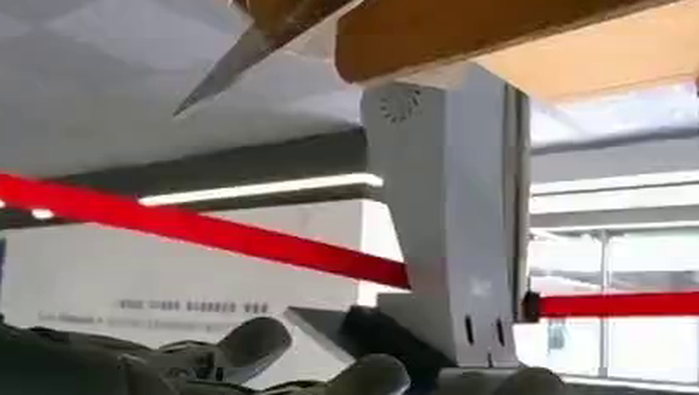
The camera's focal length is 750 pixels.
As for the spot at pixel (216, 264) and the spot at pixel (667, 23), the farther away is the spot at pixel (216, 264).
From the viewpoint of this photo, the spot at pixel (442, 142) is 4.3 feet away.
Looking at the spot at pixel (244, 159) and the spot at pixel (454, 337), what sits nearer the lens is the spot at pixel (454, 337).
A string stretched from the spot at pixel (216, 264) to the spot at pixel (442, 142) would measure 9.4 feet.
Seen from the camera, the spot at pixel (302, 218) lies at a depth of 11.9 feet.
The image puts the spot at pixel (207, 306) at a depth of 13.0 feet.
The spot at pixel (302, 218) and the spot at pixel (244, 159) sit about 2.0 feet from each other.
